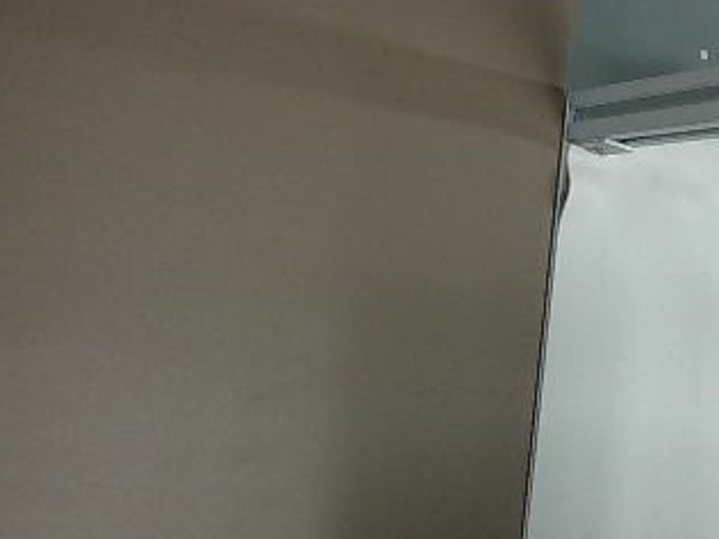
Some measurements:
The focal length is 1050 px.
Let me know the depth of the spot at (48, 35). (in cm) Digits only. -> 44.7
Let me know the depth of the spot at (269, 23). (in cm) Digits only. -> 50.2
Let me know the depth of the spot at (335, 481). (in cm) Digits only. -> 52.3
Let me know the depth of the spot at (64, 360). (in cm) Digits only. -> 45.0
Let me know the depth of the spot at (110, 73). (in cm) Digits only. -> 46.0
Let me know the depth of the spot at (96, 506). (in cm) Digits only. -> 45.8
